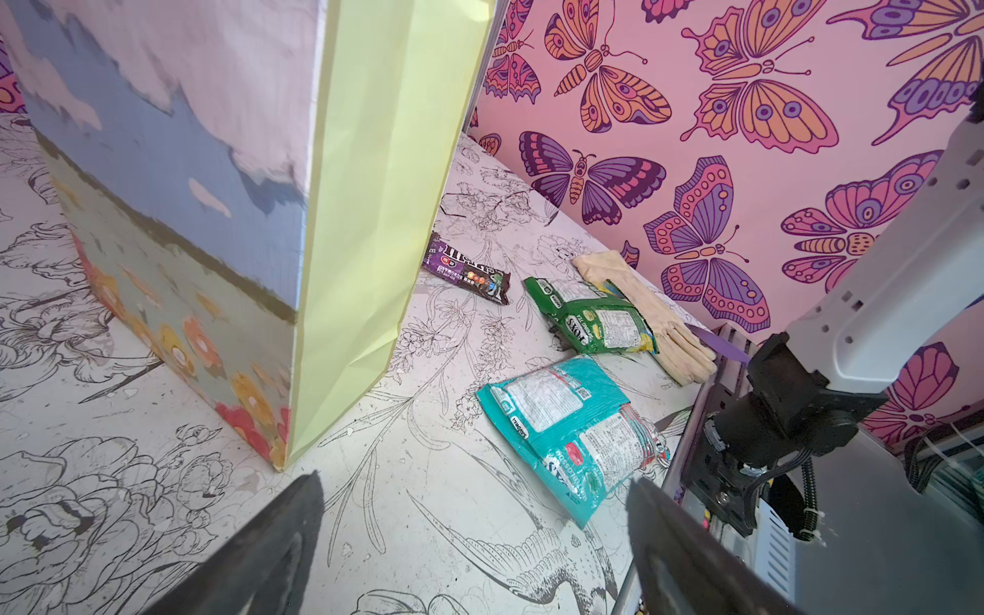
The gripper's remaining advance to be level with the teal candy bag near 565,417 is 17.4 cm.
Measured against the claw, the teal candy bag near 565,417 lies right.
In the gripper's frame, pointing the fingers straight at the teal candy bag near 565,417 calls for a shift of 8.2 cm right and 14.3 cm down.
